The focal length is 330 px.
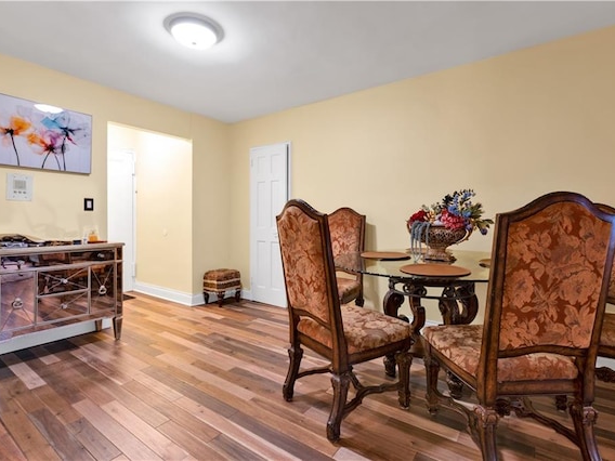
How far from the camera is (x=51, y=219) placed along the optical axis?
2.93 metres

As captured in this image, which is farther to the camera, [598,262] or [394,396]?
[394,396]

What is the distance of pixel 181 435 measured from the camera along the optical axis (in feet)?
5.46

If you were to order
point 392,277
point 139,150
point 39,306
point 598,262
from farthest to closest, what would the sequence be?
1. point 139,150
2. point 39,306
3. point 392,277
4. point 598,262

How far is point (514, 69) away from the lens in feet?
8.58

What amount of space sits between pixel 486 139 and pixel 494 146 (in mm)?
91

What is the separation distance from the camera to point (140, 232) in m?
4.88

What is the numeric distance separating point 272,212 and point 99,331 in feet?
7.32

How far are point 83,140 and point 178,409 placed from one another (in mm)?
2633

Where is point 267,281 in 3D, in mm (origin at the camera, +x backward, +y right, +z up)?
(-4240, -514, -669)

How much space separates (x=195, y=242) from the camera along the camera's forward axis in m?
4.21

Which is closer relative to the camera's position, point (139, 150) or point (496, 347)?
point (496, 347)

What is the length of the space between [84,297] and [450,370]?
285 cm

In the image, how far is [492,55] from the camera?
8.77ft

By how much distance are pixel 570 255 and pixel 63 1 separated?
301 cm

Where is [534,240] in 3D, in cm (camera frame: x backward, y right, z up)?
(-116, 81, -4)

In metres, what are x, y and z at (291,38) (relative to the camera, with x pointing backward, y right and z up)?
(-2.41, -0.12, 1.42)

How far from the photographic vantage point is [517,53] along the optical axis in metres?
2.59

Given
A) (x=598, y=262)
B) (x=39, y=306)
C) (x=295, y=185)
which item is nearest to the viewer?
(x=598, y=262)

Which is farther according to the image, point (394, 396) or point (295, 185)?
point (295, 185)

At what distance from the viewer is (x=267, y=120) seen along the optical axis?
419 cm

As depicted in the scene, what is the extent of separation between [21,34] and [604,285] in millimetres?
3743

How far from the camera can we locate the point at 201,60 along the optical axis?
2.73 m
